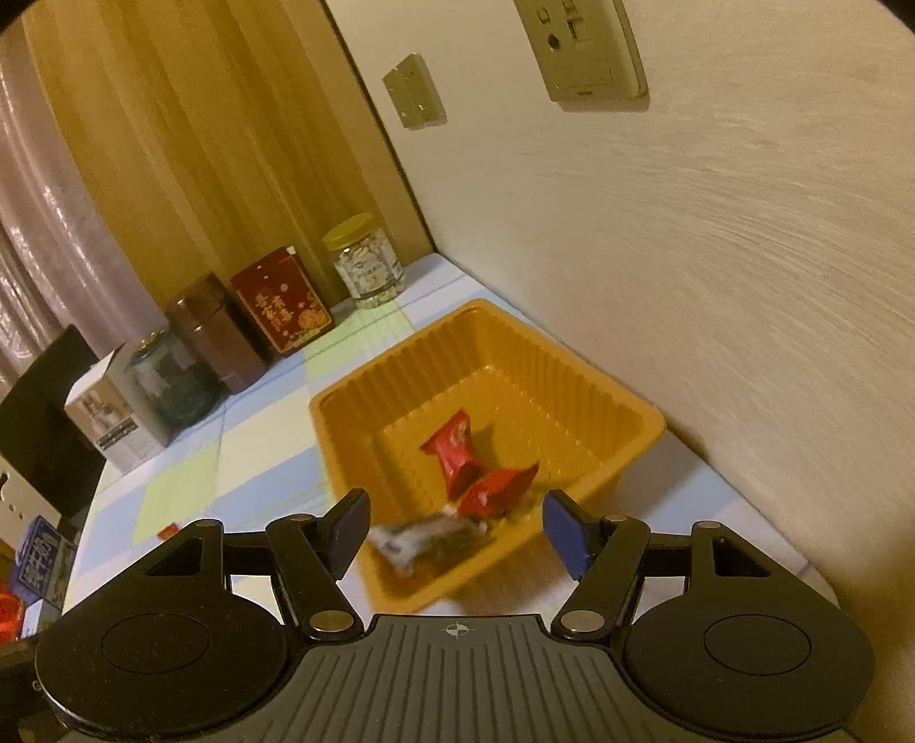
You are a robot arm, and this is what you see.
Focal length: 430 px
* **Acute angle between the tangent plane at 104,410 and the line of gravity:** 0 degrees
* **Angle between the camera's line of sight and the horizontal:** 35 degrees
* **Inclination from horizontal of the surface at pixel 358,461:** 72 degrees
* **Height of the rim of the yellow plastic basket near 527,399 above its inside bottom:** 6.6 centimeters
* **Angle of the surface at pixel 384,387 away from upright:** 15 degrees
